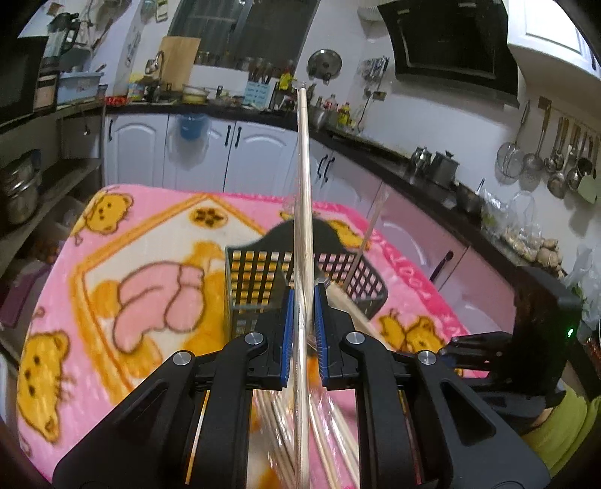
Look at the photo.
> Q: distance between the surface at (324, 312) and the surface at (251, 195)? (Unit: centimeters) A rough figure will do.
59 cm
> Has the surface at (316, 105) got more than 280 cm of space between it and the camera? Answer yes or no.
no
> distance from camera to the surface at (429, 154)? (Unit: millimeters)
966 mm
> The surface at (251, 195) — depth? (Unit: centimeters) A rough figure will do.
64 cm
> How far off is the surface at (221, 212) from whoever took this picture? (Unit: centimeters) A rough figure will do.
52 cm
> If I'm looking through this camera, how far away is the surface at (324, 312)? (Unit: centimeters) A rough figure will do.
9 cm
